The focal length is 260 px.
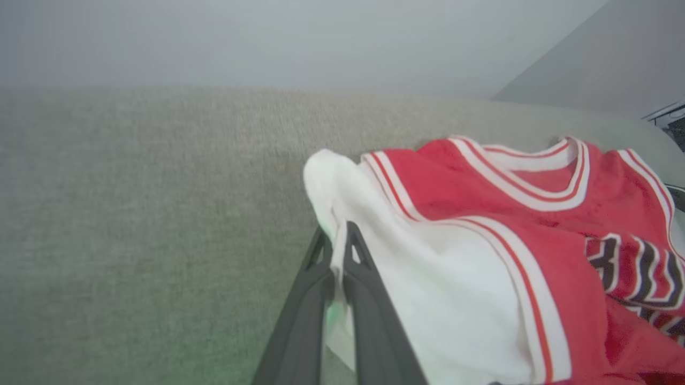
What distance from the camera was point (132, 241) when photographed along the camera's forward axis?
12.1 centimetres

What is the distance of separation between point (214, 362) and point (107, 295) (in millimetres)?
56

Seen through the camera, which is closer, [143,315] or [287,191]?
[143,315]

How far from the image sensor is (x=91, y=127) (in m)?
0.135

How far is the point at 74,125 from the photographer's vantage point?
133 millimetres

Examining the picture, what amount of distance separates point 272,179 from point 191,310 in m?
0.076

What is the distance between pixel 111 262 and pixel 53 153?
6.6cm

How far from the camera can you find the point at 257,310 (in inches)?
4.88

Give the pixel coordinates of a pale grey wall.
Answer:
(321, 43)

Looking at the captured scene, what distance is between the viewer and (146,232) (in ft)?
0.407

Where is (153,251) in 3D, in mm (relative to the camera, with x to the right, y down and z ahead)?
(-89, 32, 122)

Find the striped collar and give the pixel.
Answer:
(535, 176)

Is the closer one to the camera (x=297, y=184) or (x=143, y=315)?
(x=143, y=315)

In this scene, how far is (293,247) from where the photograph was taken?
0.140 m

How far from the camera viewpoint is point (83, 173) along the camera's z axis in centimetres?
12.5

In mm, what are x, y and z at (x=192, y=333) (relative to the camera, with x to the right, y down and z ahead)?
(-66, 67, 115)

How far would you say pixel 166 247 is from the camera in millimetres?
124

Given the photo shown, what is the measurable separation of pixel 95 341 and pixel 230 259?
62 mm
